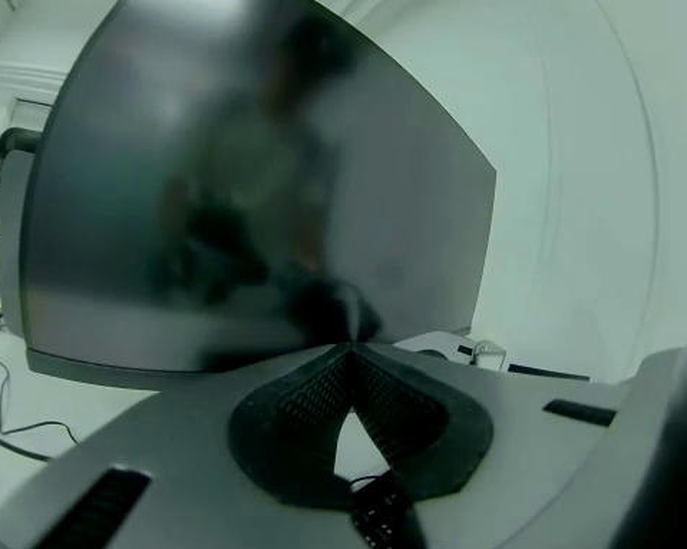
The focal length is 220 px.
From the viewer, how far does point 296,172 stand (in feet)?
0.495

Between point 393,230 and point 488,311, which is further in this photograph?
point 488,311

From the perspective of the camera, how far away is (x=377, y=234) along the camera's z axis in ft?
0.698

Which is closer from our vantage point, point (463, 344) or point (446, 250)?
point (463, 344)

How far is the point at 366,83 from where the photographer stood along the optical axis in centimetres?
16.0

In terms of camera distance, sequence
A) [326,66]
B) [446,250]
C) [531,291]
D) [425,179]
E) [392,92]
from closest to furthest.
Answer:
[326,66] < [392,92] < [425,179] < [446,250] < [531,291]

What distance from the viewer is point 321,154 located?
15.8 centimetres

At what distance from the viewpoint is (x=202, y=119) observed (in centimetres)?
10.4

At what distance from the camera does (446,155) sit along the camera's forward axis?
25.5 cm

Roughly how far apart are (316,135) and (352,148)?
0.037m

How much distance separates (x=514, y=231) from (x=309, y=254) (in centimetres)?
65.8

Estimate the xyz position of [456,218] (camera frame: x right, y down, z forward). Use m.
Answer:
(0.173, -0.082, 0.298)

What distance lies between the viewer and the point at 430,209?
257mm

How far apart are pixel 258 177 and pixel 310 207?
4.6 cm

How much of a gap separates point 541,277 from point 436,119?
1.731 ft

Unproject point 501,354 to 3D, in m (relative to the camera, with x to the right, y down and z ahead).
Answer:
(0.104, 0.057, 0.125)

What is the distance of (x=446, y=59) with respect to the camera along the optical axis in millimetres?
738

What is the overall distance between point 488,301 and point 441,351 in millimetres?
547

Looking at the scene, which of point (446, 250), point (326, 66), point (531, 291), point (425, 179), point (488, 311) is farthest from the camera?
point (488, 311)

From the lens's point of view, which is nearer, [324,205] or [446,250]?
[324,205]

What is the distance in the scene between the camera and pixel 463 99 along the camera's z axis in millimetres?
682

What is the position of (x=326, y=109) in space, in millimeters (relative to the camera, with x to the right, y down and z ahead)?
(-15, -137, 148)

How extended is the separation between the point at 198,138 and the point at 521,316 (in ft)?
2.428
